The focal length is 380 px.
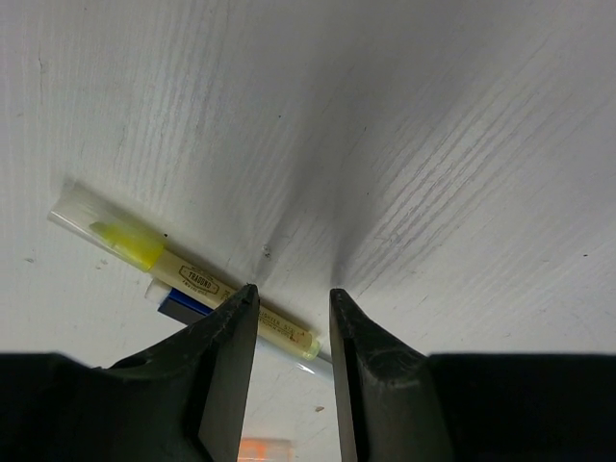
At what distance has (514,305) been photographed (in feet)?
0.51

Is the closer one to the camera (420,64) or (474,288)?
(420,64)

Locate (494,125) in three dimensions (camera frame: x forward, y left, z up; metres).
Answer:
(0.106, -0.055, 0.031)

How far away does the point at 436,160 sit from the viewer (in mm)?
115

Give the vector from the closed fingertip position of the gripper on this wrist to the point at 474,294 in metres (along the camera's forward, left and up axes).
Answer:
(0.003, -0.076, -0.007)

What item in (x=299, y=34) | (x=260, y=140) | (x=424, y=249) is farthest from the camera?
(x=424, y=249)

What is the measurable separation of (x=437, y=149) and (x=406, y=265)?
4.9 centimetres

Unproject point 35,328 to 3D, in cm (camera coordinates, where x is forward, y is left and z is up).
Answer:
(20.5, 14.5, -5.1)

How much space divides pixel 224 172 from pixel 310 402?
16.6 cm

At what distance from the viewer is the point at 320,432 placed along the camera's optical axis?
26.0 centimetres

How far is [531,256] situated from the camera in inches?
5.39

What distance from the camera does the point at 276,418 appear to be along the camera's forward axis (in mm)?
251

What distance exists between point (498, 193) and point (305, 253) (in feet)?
0.23

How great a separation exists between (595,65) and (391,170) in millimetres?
57

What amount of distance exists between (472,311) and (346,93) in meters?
0.11

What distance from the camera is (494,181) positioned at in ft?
0.39

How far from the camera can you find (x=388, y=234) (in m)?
0.14

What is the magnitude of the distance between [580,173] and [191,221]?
0.426 ft

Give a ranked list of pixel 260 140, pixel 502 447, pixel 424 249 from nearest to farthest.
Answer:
1. pixel 502 447
2. pixel 260 140
3. pixel 424 249

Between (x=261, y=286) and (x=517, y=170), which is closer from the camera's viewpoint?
(x=517, y=170)

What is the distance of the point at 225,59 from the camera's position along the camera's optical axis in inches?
3.98

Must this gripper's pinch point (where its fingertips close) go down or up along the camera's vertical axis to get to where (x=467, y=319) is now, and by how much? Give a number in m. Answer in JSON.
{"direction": "down", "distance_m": 0.020}

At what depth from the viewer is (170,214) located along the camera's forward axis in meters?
0.14

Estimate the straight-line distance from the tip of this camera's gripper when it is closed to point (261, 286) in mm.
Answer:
18

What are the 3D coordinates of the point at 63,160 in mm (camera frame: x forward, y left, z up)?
(128, 81, 26)

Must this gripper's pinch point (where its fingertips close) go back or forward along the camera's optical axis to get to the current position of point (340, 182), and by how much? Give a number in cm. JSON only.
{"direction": "back", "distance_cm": 2.6}
